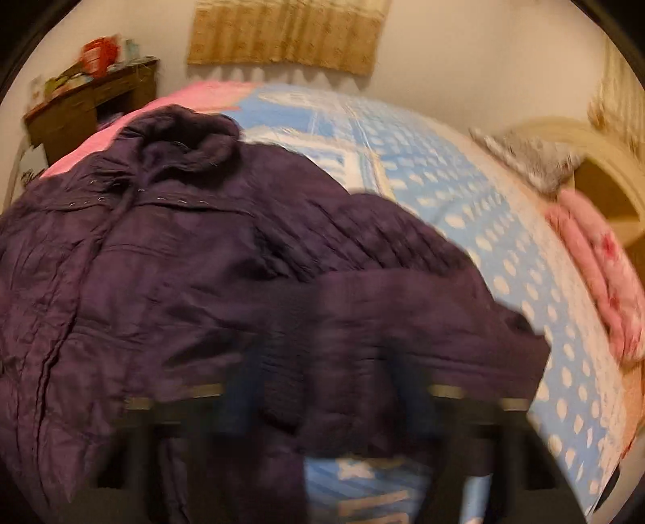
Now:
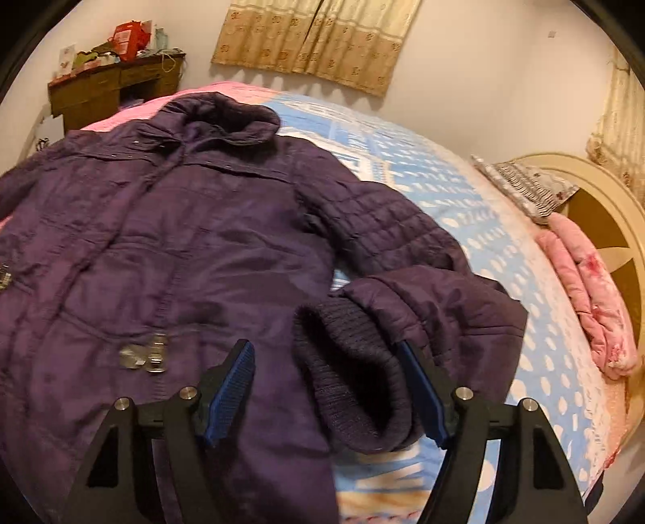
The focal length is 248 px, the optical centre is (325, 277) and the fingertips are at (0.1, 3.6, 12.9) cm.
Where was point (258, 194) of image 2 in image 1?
[214, 237]
